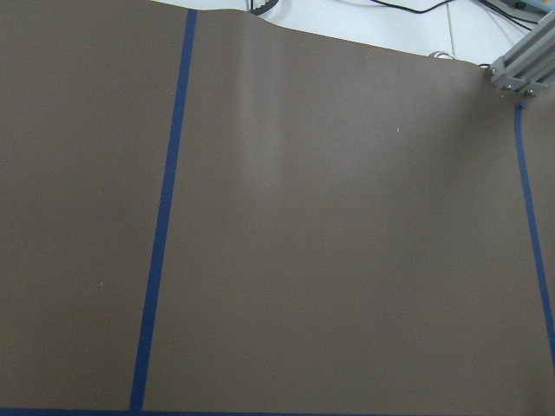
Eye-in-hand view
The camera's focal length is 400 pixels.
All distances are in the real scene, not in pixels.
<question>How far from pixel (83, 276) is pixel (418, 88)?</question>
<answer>40.7 cm</answer>
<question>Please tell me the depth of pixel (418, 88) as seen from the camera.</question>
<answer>47.4 cm</answer>
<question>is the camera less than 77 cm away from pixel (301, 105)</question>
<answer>Yes</answer>
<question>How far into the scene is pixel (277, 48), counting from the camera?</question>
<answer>44.5 cm</answer>
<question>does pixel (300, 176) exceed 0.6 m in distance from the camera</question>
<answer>No</answer>
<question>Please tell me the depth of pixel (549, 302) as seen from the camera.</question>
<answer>42.5 cm</answer>
